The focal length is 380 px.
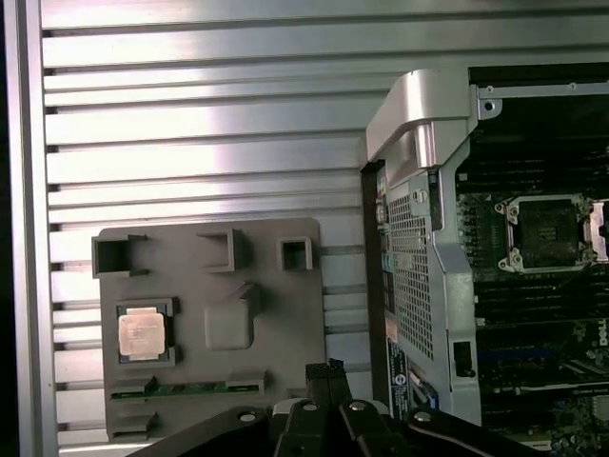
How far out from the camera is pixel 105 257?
34.5cm

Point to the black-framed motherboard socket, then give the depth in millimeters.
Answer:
(553,234), 366 millimeters

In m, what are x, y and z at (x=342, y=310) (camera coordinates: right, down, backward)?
(0.040, 0.079, -0.381)

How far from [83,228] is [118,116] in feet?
0.390

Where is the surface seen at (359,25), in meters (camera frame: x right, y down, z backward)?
(0.059, -0.215, -0.390)

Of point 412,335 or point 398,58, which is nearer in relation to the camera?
point 412,335

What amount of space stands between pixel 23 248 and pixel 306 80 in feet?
1.094

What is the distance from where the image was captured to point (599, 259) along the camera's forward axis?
35.8 cm

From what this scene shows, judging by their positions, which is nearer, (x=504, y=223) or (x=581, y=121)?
(x=581, y=121)

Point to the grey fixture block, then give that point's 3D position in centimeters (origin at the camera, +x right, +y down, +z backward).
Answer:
[276,304], at (-2.6, 7.1, -37.4)

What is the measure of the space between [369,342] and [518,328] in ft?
0.471

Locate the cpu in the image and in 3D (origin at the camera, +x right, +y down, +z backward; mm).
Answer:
(143, 332), at (-151, 95, -355)

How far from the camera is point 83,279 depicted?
1.239 feet

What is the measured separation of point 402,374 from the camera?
0.362 m

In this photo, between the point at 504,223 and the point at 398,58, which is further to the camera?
the point at 398,58

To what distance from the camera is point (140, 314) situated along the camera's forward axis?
14.04 inches

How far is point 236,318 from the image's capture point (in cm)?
23.4

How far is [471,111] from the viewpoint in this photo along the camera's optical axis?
0.218 meters

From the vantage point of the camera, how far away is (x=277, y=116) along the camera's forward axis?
0.386 meters

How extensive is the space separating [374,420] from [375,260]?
0.267m
